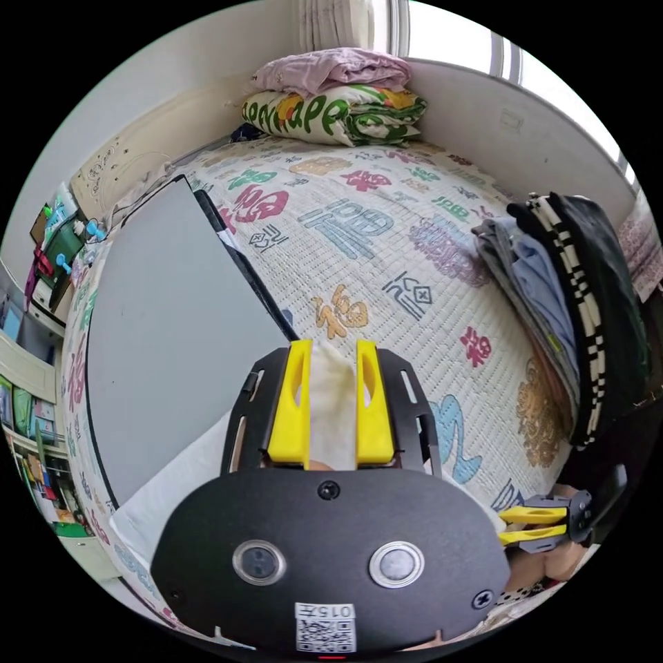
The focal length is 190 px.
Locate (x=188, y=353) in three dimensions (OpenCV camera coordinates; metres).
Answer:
(-0.277, 0.028, 0.308)

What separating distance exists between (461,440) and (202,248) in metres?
0.72

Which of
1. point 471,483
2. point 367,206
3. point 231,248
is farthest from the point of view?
point 367,206

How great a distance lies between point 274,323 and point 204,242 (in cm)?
37.5

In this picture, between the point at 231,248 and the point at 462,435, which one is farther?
the point at 231,248

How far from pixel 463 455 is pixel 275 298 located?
1.445 feet

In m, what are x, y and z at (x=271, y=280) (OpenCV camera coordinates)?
(-0.129, -0.119, 0.378)

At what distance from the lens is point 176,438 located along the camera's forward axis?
247 millimetres

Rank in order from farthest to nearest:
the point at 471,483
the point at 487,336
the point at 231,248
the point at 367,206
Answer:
the point at 367,206, the point at 231,248, the point at 487,336, the point at 471,483

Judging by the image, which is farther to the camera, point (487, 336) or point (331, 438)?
point (487, 336)

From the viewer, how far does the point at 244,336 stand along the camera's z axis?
314 millimetres

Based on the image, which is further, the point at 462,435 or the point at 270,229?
the point at 270,229

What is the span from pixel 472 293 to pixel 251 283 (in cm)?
47.9

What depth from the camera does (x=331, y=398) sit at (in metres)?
0.26

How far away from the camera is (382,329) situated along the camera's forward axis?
335 millimetres

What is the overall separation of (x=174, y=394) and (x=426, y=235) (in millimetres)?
674

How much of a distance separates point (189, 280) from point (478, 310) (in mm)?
665

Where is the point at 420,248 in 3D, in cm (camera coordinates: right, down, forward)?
(21.0, -21.9, 41.5)

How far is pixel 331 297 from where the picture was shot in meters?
0.36

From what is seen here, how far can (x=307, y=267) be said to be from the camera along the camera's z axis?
0.39 meters

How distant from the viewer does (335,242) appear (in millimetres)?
425

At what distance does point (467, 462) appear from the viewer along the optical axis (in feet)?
0.79

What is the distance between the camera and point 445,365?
0.31 m
